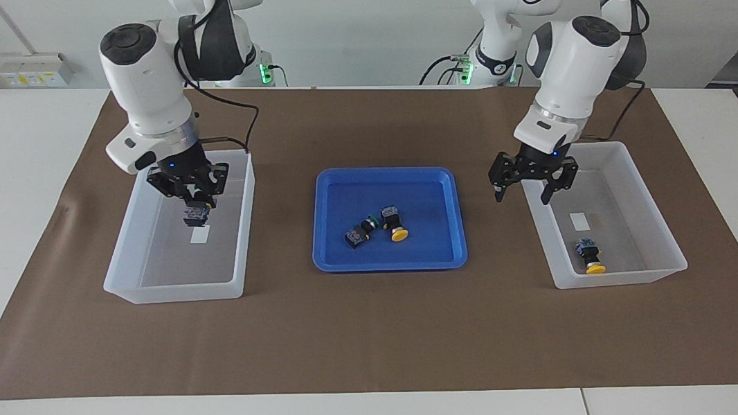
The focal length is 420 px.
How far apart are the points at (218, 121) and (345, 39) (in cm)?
88.0
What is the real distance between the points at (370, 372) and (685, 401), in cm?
58.7
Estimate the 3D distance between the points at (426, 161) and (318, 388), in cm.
57.9
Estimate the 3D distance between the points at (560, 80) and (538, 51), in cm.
7.7
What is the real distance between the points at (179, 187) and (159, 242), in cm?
27.9
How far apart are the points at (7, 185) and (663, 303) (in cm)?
151.6
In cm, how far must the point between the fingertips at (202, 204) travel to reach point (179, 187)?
7.9
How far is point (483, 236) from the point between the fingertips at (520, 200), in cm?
18.4
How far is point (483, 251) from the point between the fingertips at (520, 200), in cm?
18.5
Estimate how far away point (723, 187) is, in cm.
107.6
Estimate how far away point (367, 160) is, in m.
1.099
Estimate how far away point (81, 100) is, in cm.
119.4
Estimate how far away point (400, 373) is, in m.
0.801
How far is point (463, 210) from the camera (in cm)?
100.8
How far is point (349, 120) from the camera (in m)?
1.177
